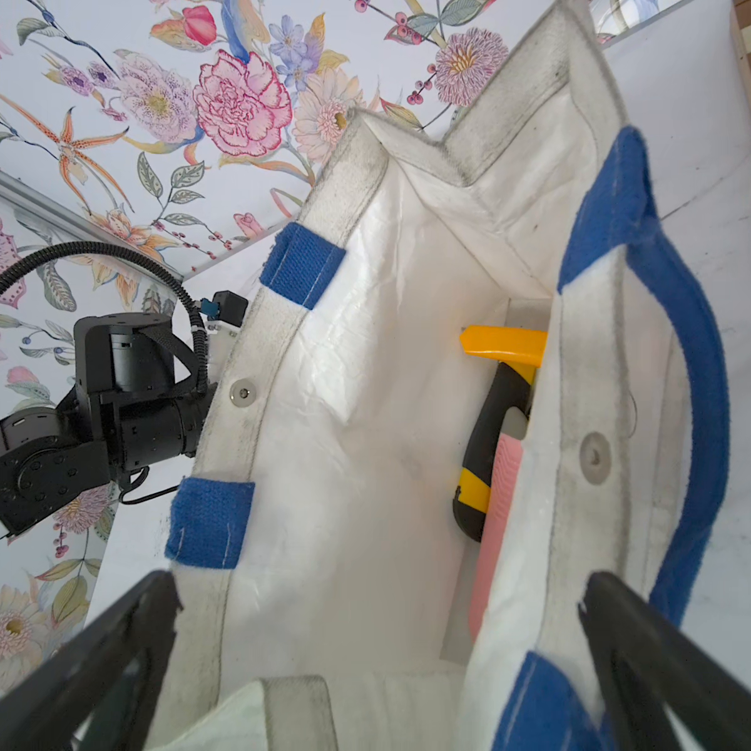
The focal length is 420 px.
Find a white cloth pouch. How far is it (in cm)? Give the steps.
Pixel: (485, 225)
Edges: (228, 359), (727, 408)
Apparent size = √((727 - 228)² + (408 - 359)²) = 501 px
True size ≈ 26.5 cm
Distance = focal length × true size / apparent size = 420 × 26.5 / 501 = 22.2 cm
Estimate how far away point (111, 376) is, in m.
0.328
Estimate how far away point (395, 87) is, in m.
0.539
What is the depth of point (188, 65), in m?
0.545
